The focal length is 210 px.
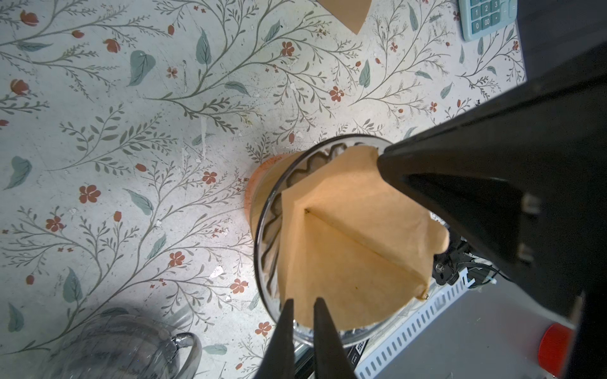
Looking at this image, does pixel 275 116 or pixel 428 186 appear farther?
pixel 275 116

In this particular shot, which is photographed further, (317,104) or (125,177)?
(317,104)

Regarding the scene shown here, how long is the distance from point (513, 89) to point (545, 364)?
2.420 ft

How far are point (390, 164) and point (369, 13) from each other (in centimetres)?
27.0

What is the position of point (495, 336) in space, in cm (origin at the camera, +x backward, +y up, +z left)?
(-42.6, -27.6, -38.5)

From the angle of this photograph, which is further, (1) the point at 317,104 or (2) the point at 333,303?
(1) the point at 317,104

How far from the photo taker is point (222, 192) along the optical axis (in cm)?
23.7

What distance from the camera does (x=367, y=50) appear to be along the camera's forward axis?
280mm

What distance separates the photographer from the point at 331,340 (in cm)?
7.0

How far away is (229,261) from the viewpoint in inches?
9.70

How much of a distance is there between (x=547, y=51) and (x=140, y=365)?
762mm

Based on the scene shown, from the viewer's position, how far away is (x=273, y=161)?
246 mm

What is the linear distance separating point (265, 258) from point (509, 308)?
0.584 m

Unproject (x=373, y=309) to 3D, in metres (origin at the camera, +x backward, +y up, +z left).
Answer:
(-0.124, -0.065, -0.041)

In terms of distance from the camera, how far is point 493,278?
40.2 cm

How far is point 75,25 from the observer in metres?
0.186

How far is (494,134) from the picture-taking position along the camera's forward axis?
0.063 metres

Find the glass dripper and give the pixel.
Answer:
(267,236)

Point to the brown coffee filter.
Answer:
(348, 249)
